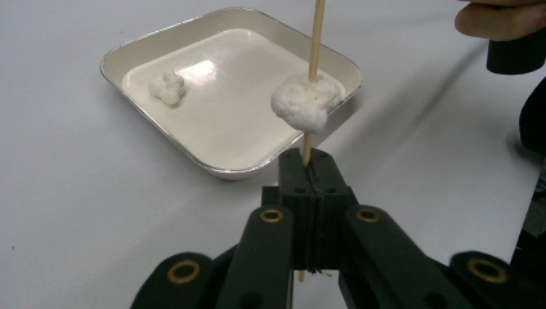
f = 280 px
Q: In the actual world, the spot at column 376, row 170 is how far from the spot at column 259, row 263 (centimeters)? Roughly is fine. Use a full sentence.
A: The vector from the spot at column 376, row 170 to the spot at column 259, row 263 has a length of 14 centimeters.
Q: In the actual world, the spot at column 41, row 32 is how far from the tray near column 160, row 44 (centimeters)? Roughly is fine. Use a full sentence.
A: The vector from the spot at column 41, row 32 to the tray near column 160, row 44 has a length of 11 centimeters.
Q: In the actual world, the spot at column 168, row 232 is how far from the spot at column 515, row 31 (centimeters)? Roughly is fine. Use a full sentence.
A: The vector from the spot at column 168, row 232 to the spot at column 515, row 31 has a length of 20 centimeters.
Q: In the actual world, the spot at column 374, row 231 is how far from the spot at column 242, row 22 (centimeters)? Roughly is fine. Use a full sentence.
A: The vector from the spot at column 374, row 231 to the spot at column 242, row 22 has a length of 25 centimeters.
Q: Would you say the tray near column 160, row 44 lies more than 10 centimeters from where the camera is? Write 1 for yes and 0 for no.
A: 1
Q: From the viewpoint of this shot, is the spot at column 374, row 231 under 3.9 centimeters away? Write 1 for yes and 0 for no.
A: 0
